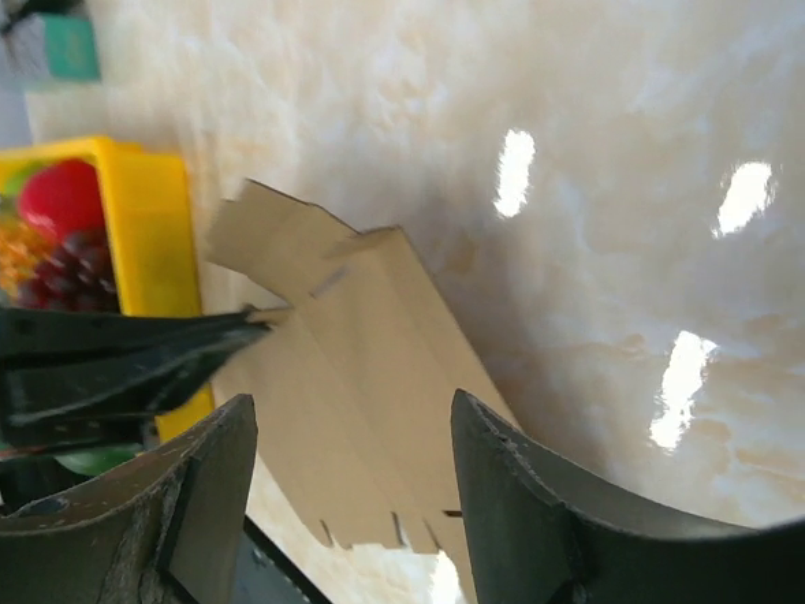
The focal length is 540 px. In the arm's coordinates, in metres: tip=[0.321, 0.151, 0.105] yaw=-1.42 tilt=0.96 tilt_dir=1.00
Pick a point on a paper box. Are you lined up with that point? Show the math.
Paper box: at (357, 375)
Where the gripper would land, going straight down: (533, 335)
Offset right in the image ≈ -0.082 m
Offset up in the image ≈ -0.035 m
Image right, in the arm's axes = (cos(yaw), sin(yaw)) = (cos(-1.42), sin(-1.42)) = (0.150, -0.989)
Image up, in the arm's axes = (-sin(yaw), cos(yaw)) = (0.989, 0.150)
Move = offset right × image right + offset up × image up = -0.082 × (0.150, -0.989) + (-0.035) × (0.989, 0.150) = (-0.047, 0.076) m
Goal = tip + move = (0.321, 0.151) + (-0.047, 0.076) = (0.274, 0.227) m
Distance to move = √((-0.047)² + 0.076²) = 0.089 m
Lined up (within 0.02 m)? 0.089 ≥ 0.02, so no
